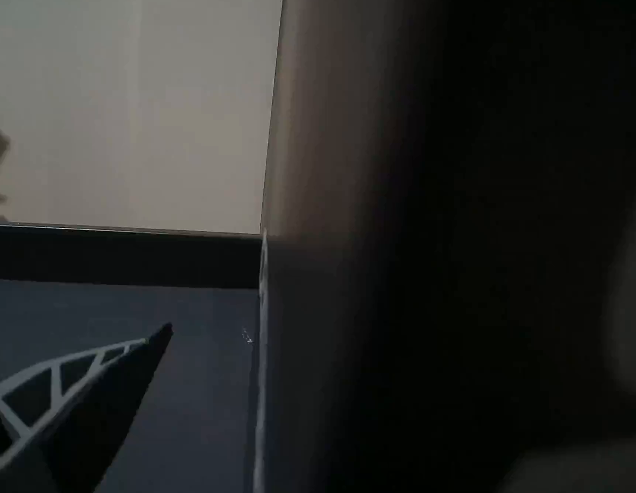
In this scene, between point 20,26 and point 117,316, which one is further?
point 20,26

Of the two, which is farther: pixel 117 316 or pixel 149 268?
pixel 149 268

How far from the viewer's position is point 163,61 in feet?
3.867

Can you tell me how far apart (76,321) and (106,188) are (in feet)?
4.806

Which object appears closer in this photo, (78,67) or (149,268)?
(149,268)

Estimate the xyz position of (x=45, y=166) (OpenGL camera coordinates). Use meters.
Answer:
(-1.188, 0.352, -1.385)

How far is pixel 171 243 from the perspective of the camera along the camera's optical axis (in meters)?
0.292

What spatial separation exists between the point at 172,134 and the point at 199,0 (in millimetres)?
481

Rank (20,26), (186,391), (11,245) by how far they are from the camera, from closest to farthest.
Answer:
(186,391), (11,245), (20,26)

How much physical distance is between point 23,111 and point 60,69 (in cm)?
25.3

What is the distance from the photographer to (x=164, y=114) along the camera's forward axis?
124.3 cm

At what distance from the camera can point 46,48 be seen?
4.013ft

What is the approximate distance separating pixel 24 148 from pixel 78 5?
2.130ft

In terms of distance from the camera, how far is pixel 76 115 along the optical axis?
1.343m

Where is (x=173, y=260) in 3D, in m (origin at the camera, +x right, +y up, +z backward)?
(-0.123, -0.013, -0.297)

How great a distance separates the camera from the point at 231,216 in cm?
142.2

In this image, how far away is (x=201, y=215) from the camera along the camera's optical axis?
1.401 meters

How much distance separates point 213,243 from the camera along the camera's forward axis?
0.301 m

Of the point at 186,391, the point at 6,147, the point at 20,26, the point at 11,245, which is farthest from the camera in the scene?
the point at 6,147

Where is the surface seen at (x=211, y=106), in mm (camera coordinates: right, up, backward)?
(-384, 516, -1264)

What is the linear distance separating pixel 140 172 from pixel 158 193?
0.104 meters

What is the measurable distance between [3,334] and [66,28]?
1.582 m

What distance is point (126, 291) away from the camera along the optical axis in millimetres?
293
